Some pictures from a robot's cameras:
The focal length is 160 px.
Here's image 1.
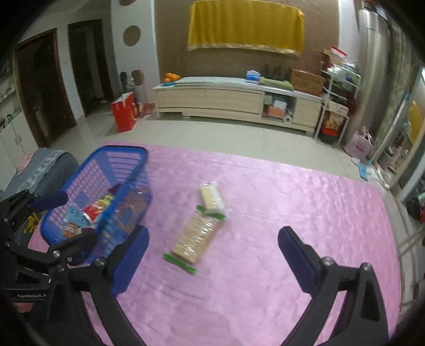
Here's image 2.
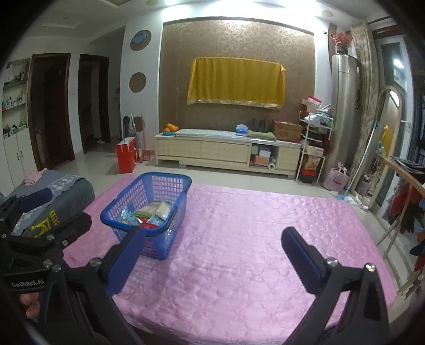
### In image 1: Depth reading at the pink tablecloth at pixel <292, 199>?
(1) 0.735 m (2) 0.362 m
2

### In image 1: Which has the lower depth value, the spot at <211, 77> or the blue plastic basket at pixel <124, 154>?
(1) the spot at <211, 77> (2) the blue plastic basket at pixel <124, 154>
2

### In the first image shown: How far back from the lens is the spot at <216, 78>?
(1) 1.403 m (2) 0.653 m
1

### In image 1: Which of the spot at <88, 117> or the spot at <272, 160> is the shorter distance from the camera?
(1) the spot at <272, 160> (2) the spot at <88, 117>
1

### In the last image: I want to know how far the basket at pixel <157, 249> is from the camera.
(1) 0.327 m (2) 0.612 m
1

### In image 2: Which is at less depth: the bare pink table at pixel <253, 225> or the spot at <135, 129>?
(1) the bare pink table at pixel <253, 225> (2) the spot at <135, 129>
1

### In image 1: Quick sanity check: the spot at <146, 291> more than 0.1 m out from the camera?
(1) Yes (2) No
1

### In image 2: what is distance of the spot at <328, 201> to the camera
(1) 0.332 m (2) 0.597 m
2

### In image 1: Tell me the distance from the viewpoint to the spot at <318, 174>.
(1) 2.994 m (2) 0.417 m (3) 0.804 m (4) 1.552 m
2

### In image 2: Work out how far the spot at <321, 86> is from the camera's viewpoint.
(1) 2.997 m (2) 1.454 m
2

